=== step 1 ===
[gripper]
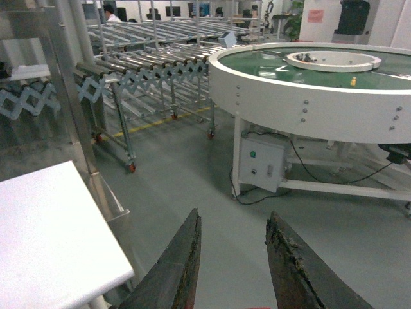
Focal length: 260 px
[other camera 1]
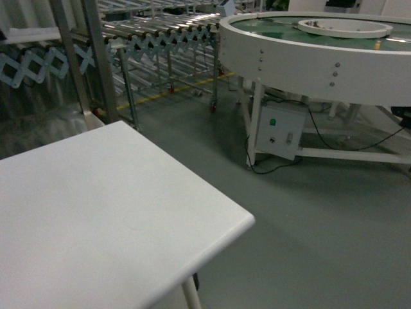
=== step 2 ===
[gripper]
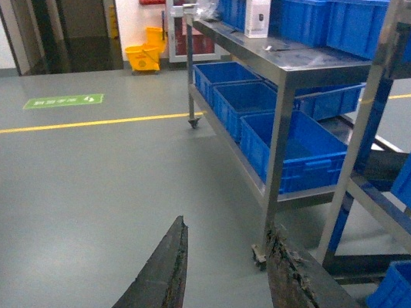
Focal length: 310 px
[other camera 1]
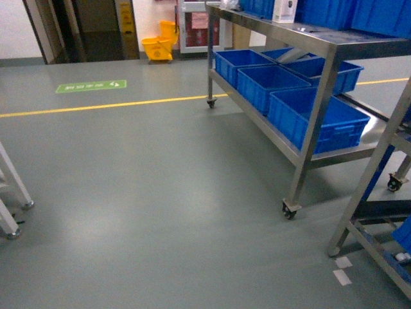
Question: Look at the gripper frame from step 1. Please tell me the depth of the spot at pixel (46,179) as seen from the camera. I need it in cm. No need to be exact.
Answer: 69

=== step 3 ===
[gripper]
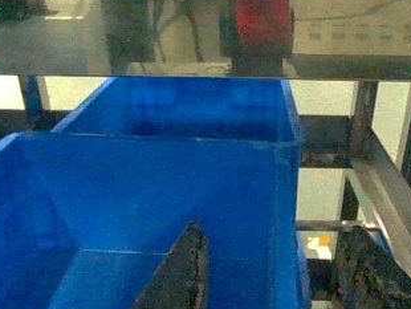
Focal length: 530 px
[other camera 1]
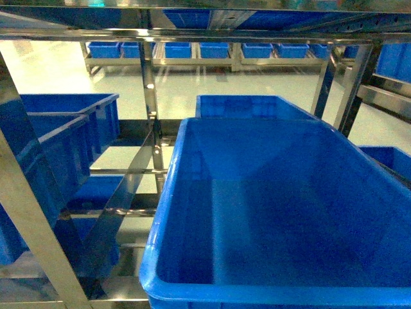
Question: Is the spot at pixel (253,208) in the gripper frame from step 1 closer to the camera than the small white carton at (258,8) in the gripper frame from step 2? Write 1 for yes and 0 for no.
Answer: 0

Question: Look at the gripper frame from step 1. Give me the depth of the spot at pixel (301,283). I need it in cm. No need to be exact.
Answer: 7

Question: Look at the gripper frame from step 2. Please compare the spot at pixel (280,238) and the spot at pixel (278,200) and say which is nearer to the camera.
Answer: spot at pixel (280,238)

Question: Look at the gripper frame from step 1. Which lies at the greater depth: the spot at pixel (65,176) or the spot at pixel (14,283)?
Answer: spot at pixel (65,176)

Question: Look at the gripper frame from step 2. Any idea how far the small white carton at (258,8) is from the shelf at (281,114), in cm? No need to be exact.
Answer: 66

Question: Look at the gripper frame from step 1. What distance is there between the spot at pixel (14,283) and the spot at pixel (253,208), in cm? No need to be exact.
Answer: 141

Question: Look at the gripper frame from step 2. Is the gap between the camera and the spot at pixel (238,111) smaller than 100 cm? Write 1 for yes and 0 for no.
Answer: 0

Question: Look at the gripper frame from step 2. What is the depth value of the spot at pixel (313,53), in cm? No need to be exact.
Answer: 114

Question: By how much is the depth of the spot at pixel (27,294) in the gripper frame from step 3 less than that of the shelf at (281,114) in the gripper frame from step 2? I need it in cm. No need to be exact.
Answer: 34

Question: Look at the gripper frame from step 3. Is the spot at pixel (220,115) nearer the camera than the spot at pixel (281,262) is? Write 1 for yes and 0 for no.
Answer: 0

